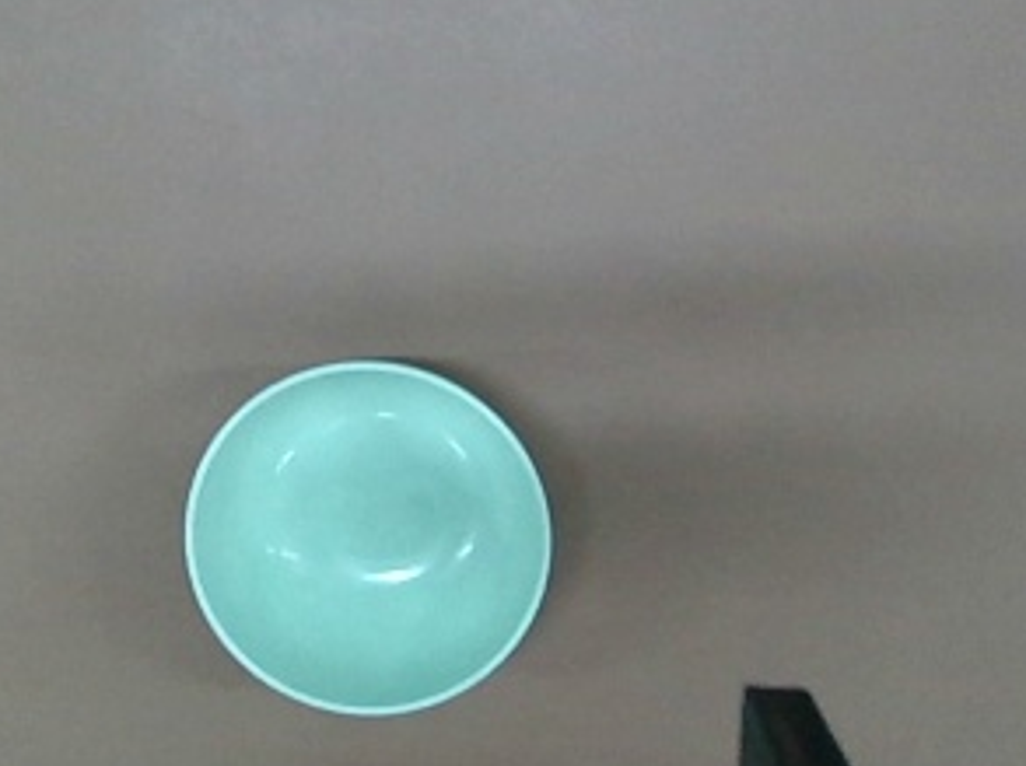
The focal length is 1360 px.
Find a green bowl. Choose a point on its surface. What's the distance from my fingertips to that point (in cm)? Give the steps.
Where the fingertips would meet: at (353, 715), depth ≈ 16.4 cm
Green bowl: at (369, 536), depth ≈ 54.4 cm
Ahead = object depth - fingertip depth = 54.4 - 16.4 = 38.0 cm
Right of the fingertips ≈ -1.9 cm
Down from the fingertips ≈ 6.7 cm
Total distance = √(ahead² + right² + down²) = √(38.0² + (-1.9)² + 6.7²) = 38.6 cm
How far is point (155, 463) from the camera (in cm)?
55.5
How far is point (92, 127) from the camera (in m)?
0.539
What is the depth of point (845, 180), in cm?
52.8
